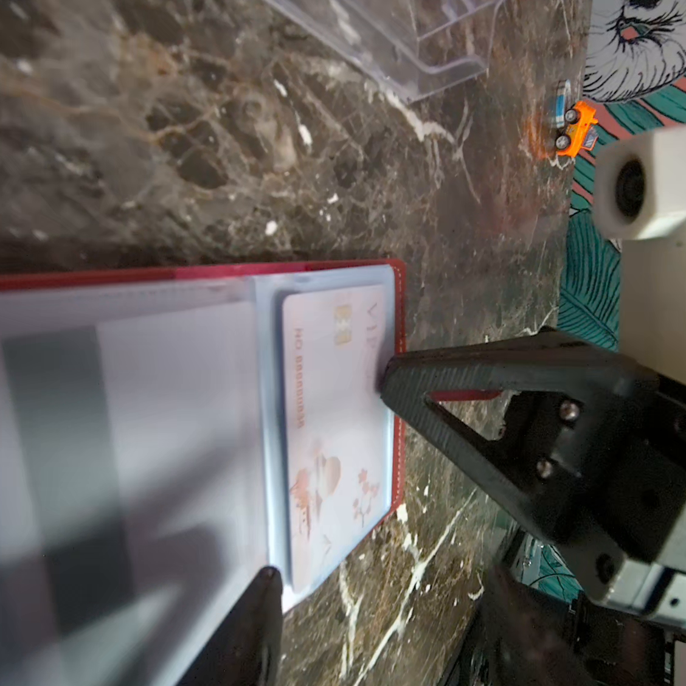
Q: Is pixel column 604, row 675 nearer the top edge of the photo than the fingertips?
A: no
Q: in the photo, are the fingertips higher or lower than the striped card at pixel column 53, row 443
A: lower
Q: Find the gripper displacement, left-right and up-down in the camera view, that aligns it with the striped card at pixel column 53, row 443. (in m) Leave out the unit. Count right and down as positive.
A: (-0.054, -0.046)
